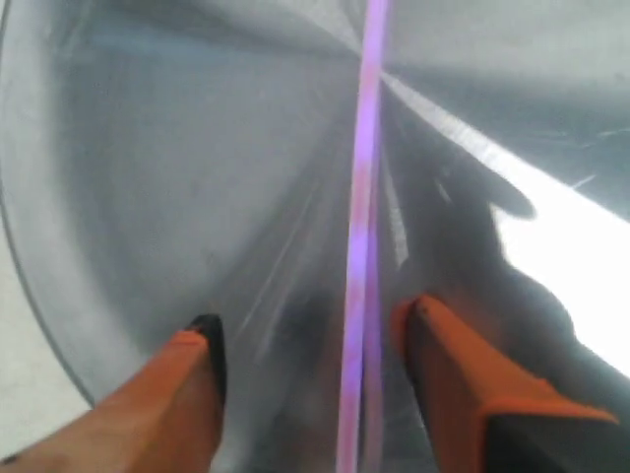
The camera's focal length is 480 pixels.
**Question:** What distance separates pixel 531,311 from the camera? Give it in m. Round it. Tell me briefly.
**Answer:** 0.12 m or so.

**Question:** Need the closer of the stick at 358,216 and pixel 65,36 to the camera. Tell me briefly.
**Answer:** the stick at 358,216

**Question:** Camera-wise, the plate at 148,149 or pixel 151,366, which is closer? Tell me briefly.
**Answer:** pixel 151,366

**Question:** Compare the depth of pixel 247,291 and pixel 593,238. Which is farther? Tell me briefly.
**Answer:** Pixel 247,291 is farther.

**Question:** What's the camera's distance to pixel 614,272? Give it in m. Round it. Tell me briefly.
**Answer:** Its depth is about 0.12 m.

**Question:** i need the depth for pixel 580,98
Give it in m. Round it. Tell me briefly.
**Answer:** It's roughly 0.12 m from the lens.

